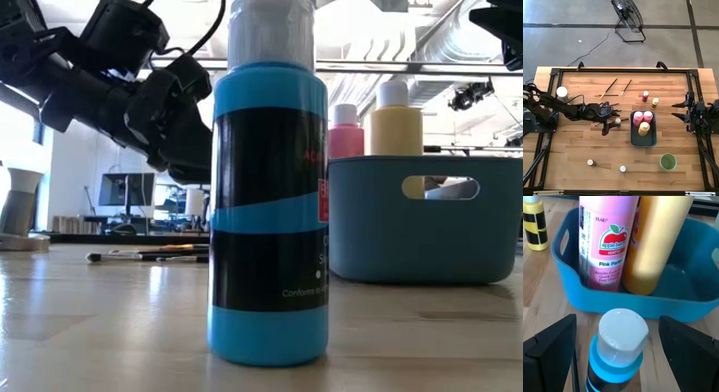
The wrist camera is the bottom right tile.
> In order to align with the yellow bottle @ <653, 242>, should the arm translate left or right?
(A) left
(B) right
(B) right
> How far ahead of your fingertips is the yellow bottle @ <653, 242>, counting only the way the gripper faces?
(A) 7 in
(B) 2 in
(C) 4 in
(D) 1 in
(C) 4 in
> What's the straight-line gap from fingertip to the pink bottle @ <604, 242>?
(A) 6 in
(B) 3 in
(B) 3 in
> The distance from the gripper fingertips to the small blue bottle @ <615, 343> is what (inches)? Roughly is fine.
1 in
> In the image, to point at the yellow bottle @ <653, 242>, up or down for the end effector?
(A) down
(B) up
(B) up
